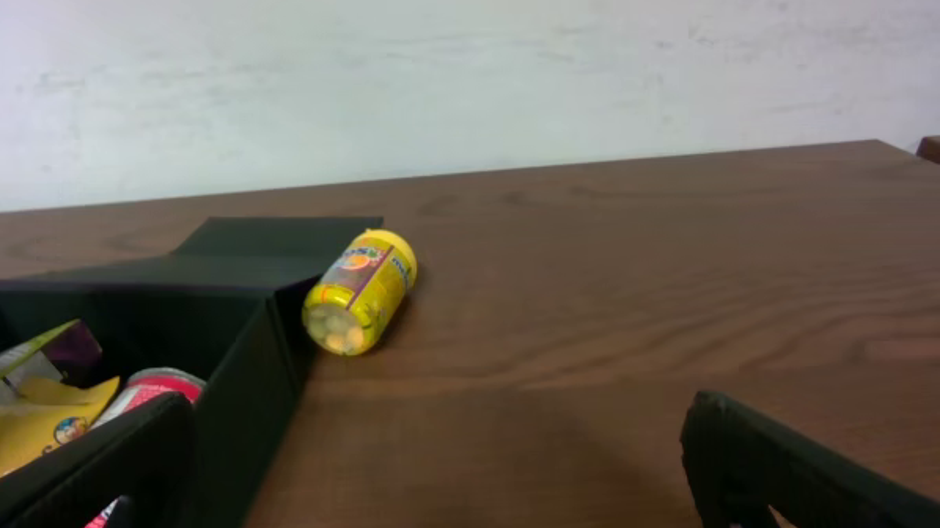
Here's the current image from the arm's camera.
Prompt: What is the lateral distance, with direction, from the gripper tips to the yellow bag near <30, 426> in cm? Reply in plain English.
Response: 18.4 centimetres to the left, roughly.

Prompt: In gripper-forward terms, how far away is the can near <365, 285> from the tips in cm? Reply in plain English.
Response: The can near <365, 285> is 23.0 centimetres ahead.

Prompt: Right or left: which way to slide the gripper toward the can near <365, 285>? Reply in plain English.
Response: I'm going with left.

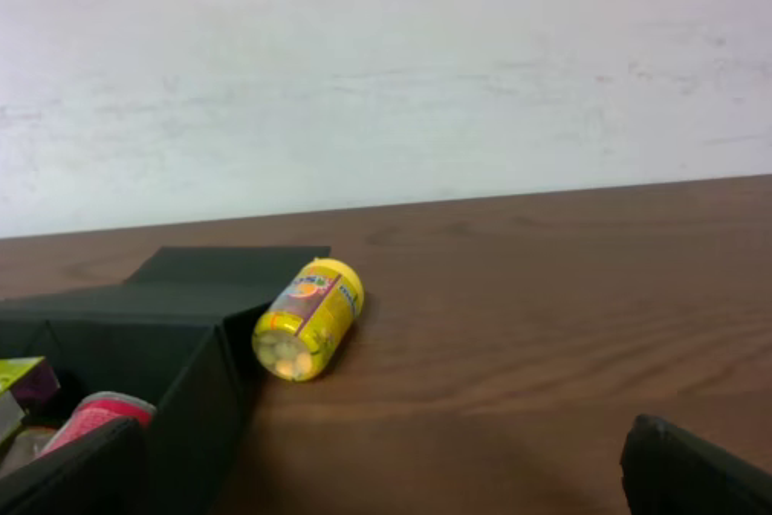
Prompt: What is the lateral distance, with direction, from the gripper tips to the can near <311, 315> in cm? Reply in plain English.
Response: 4.8 centimetres to the left, roughly.

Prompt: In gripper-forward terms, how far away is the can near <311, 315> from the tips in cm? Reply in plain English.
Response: The can near <311, 315> is 22.7 centimetres ahead.

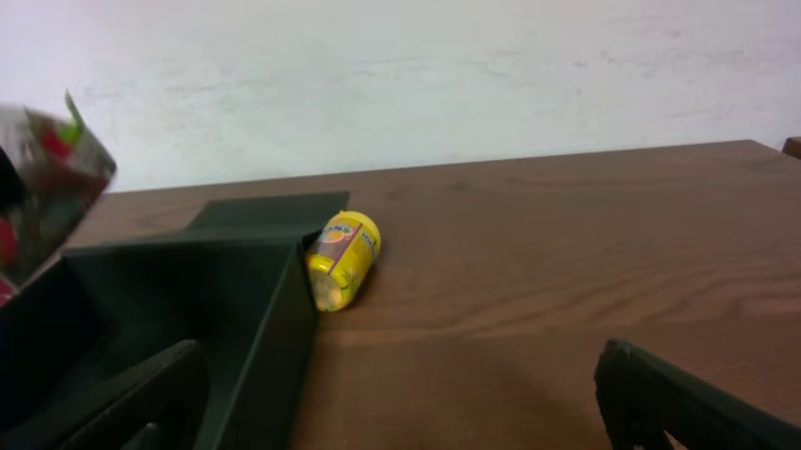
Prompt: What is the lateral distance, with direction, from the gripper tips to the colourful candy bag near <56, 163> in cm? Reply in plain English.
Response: 17.6 centimetres to the left, roughly.

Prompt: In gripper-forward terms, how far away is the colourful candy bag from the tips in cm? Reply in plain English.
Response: The colourful candy bag is 12.9 centimetres ahead.

